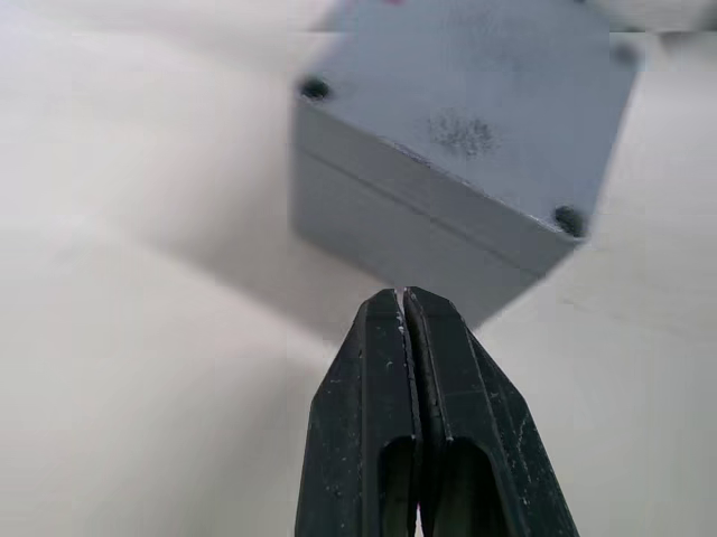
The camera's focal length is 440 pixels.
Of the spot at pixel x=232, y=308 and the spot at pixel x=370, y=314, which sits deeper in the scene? the spot at pixel x=232, y=308
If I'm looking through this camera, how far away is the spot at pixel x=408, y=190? 107 millimeters
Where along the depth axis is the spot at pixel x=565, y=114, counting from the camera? 113 millimeters
